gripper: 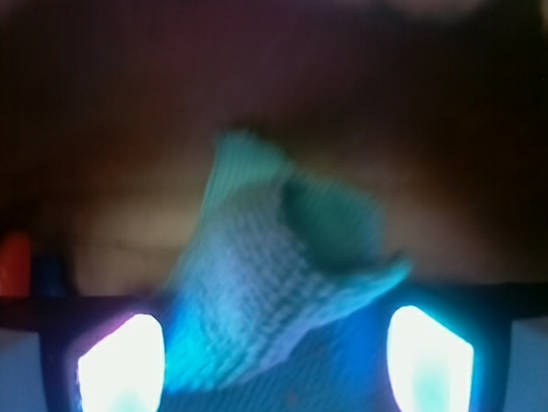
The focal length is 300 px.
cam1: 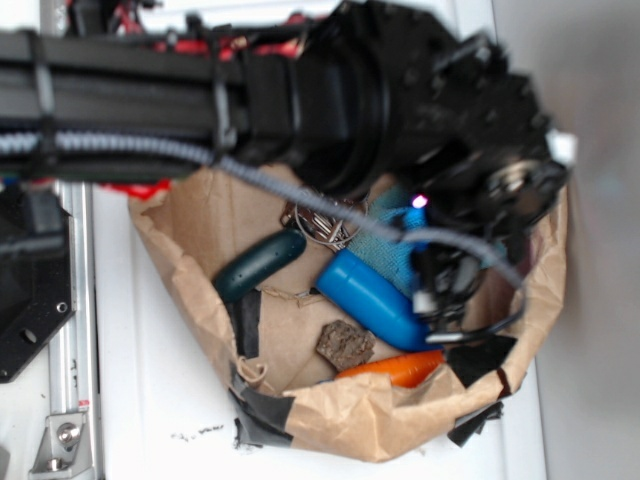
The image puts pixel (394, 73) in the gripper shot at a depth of 4.1 in.
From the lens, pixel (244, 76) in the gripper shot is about 4.1 in away.
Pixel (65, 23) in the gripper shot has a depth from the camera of 4.0 in.
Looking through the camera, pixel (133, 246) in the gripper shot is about 4.1 in away.
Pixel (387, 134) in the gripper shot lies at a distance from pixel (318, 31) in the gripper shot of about 1.7 in.
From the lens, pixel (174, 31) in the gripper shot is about 4.0 in away.
